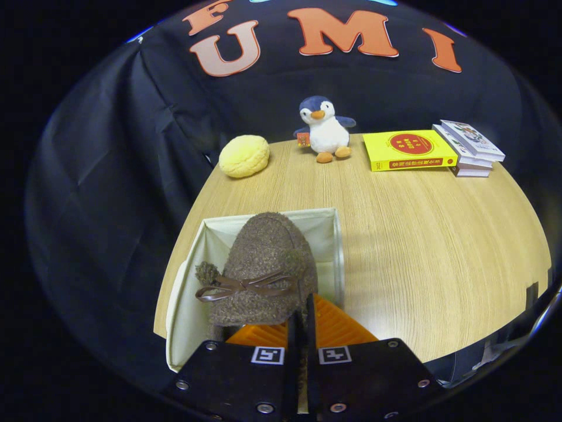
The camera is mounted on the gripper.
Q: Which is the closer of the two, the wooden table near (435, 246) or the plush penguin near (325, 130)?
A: The wooden table.
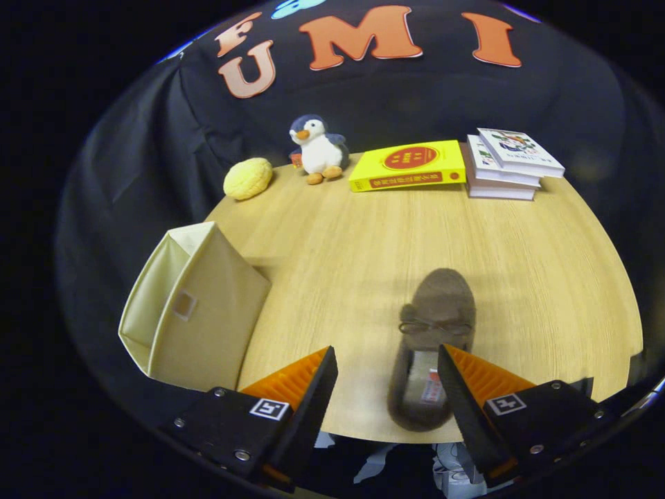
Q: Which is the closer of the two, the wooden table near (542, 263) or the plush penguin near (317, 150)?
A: The wooden table.
